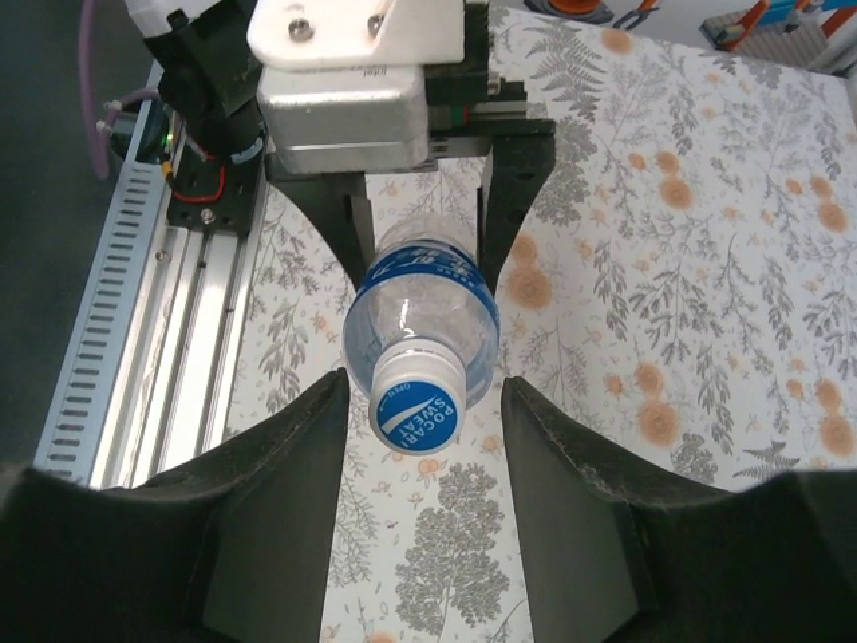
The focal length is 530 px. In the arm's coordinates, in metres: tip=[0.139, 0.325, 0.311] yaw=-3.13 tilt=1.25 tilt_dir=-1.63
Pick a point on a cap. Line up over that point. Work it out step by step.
Cap: pixel (417, 406)
Going straight down, the gripper lands at: (420, 392)
Offset right in the picture ~ 0.000 m
Offset up in the picture ~ -0.003 m
Picture right, in the arm's axes = (cos(yaw), sin(yaw)) = (cos(-3.13), sin(-3.13)) = (-1.000, -0.012)
Picture up, in the arm's axes = (-sin(yaw), cos(yaw)) = (0.012, -1.000)
Move = offset right * picture right + offset up * picture up = 0.000 * (-1.000, -0.012) + (-0.003) * (0.012, -1.000) = (0.000, 0.003) m
Goal = tip + move = (0.139, 0.325) + (0.000, 0.003) = (0.139, 0.328) m
Distance to move = sqrt(0.000**2 + 0.003**2) = 0.003 m
Lined up already (within 0.02 m)? 0.003 < 0.02, so yes
